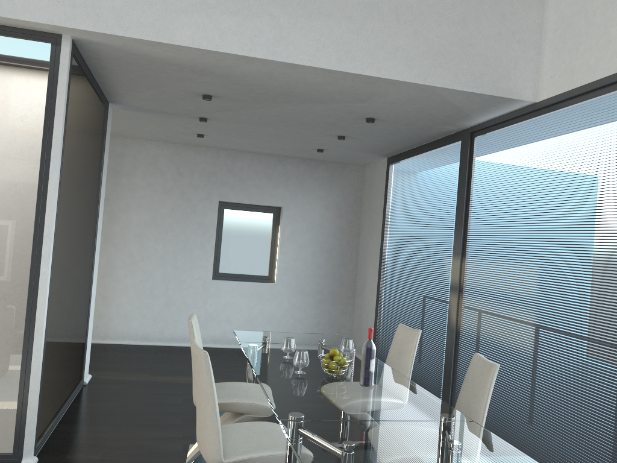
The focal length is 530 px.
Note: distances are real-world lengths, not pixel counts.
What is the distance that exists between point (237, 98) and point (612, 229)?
301 centimetres

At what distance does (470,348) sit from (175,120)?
12.3 ft

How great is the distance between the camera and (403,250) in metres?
6.19

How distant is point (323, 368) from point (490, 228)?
204 centimetres

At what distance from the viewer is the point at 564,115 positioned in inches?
146

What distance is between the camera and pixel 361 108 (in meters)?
4.57

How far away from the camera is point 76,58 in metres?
3.63

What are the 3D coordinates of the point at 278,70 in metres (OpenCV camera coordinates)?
(-0.21, -1.13, 3.74)

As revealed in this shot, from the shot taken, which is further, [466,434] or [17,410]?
[17,410]

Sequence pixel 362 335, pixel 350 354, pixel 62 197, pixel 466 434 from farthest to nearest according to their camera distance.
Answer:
pixel 362 335
pixel 350 354
pixel 62 197
pixel 466 434

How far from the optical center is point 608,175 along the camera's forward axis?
3284 mm

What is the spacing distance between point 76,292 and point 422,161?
3.72 metres

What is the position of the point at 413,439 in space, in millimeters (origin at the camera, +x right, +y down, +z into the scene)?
(437, 863, 2221)

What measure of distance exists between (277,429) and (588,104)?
2.83 meters

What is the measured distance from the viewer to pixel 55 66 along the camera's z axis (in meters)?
3.37

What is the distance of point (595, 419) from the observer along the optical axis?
3.18 m

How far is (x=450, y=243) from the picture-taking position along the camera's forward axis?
200 inches

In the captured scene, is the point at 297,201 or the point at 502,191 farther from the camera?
the point at 297,201

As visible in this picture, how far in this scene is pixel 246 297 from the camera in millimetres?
7387

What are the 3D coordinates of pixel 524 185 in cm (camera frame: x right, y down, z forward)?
(165, -35, 409)

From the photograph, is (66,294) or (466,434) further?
(66,294)

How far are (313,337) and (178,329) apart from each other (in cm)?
329

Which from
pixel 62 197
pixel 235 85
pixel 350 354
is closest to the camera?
pixel 62 197
